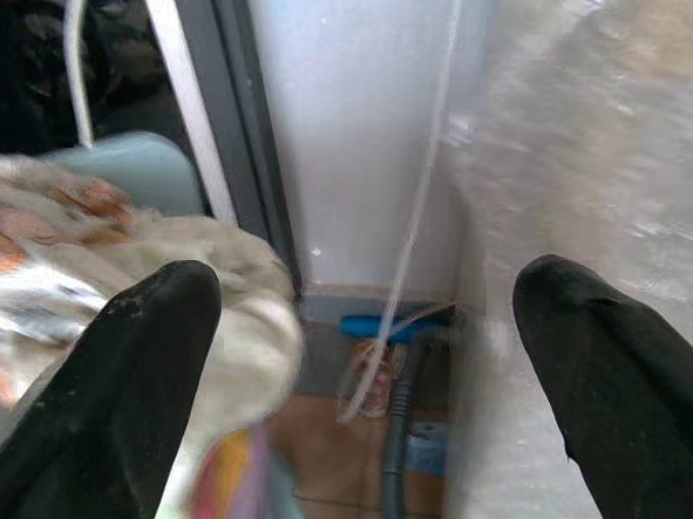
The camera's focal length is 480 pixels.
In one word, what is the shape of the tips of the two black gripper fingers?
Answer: Rounded
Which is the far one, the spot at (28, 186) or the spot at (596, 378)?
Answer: The spot at (28, 186)
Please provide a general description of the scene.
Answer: Two black gripper fingers frame a narrow, cluttered space with a pale wall or panel at the back. A bundle of light-coloured fabric is on the left, and a shiny, translucent plastic-like surface is on the right. Between them, a pale cord hangs down towards a brown tiled floor, where a dark ribbed hose and a bright blue object can be seen.
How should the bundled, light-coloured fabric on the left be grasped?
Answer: Gently pinch a loose fold.
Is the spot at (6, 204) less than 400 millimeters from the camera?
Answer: Yes
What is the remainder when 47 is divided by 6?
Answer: The remainder is 5.
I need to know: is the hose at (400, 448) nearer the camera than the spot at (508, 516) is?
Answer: No
